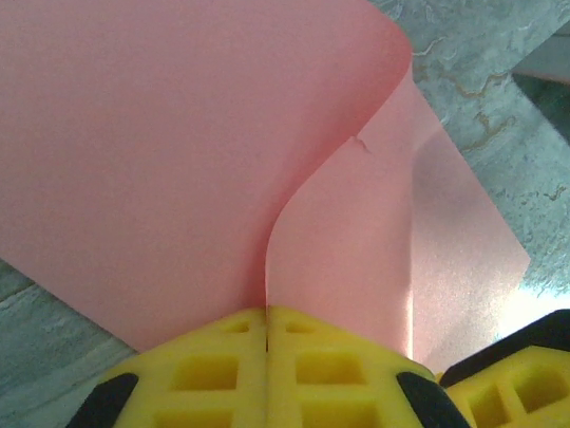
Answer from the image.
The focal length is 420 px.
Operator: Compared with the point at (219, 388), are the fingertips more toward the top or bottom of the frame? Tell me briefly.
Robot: The fingertips are closer to the top edge than the point at (219, 388).
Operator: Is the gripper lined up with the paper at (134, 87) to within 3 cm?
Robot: nope
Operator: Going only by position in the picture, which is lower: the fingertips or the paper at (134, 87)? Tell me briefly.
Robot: The fingertips are lower in the picture.
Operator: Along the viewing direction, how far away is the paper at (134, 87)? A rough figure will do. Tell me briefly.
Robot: About 8 cm.
